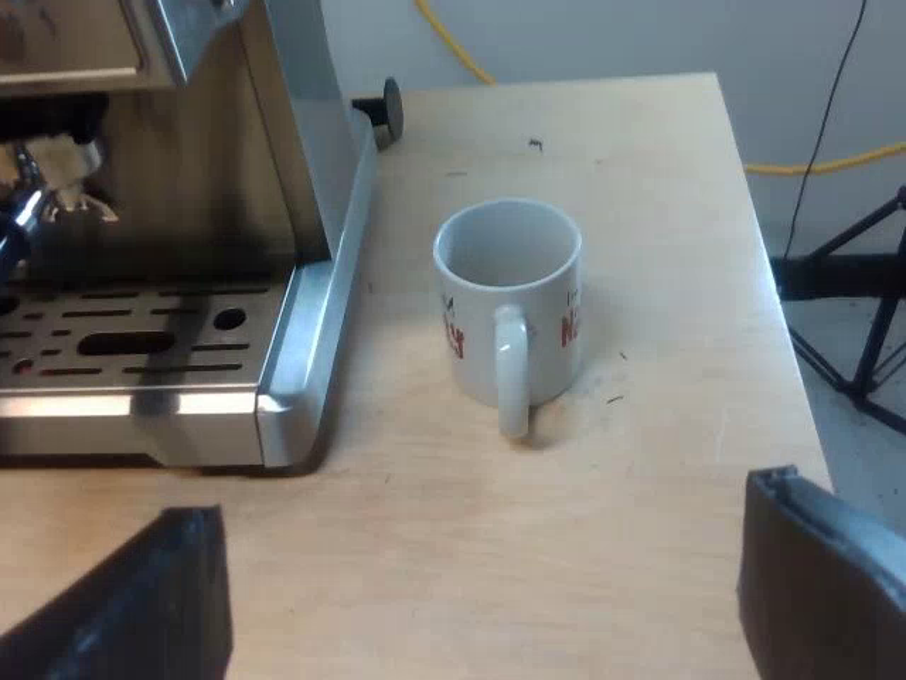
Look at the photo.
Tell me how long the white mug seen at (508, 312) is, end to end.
The longest side of the white mug seen at (508, 312) is approximately 13.4 centimeters.
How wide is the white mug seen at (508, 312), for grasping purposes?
The width of the white mug seen at (508, 312) is 7.4 centimeters.
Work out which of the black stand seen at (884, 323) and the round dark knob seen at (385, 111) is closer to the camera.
Of the black stand seen at (884, 323) and the round dark knob seen at (385, 111), the camera is closer to the round dark knob.
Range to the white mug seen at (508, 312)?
The estimated depth of the white mug seen at (508, 312) from the camera is 44.7 centimeters.
